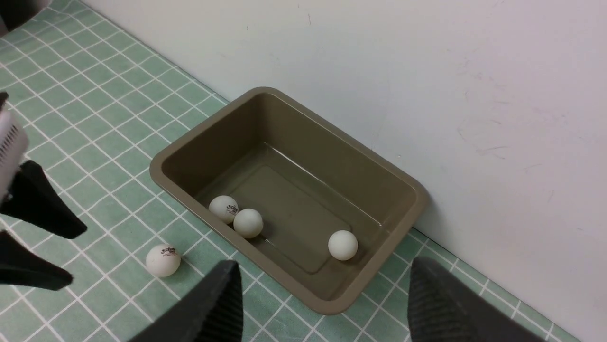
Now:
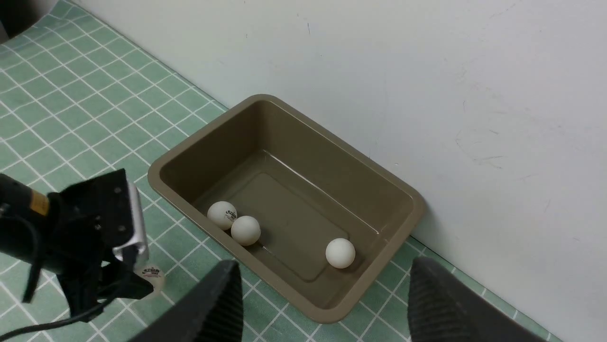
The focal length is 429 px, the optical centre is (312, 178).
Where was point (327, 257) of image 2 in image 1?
[330, 249]
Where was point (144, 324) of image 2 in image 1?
[148, 317]
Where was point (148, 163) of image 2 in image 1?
[149, 157]
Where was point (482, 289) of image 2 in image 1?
[485, 280]
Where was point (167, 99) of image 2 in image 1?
[168, 93]
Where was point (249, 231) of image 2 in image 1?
[251, 224]
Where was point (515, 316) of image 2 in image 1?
[516, 310]
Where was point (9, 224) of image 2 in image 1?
moved
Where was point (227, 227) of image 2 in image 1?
[230, 220]
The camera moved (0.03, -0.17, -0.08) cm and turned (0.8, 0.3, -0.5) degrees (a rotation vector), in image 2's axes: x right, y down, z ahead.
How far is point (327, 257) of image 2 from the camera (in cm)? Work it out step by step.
In image 1: (330, 249)
Lens distortion: small
Without the rotation = (330, 249) rotated by (-0.8, -0.3, 0.5) degrees = (327, 255)
Disparity in y = 255 - 257 = -2 px, too small to triangulate
Depth by eye ~ 57.7 cm
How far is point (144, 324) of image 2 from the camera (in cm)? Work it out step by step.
In image 1: (148, 317)
Lens distortion: small
Without the rotation = (148, 317) rotated by (-0.8, -0.3, 0.5) degrees = (143, 322)
Disparity in y = 322 - 324 = -2 px, too small to triangulate
Depth by eye ~ 51.4 cm
